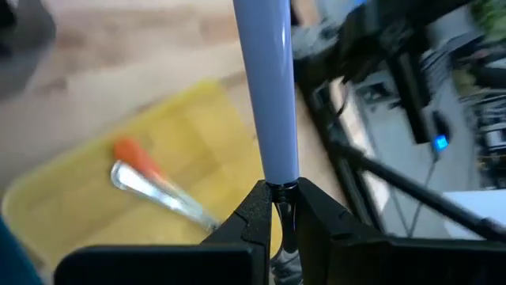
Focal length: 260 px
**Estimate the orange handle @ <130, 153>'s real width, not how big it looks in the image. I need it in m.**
~0.019 meters

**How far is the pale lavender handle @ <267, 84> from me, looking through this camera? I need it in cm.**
~7.7 centimeters

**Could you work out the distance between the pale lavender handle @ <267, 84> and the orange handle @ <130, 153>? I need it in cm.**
~21.0 centimeters

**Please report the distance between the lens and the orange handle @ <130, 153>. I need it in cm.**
~24.4 centimeters

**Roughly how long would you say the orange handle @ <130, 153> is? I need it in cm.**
~5.0 centimeters

